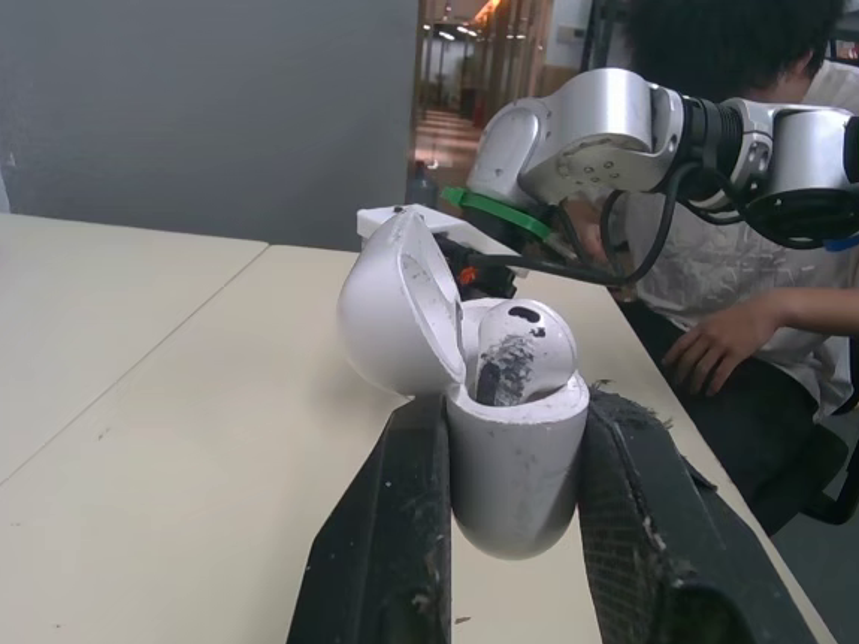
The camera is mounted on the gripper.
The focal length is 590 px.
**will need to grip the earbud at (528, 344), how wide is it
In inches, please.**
0.5 inches.

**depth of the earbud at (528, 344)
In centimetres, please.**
8.2 centimetres.

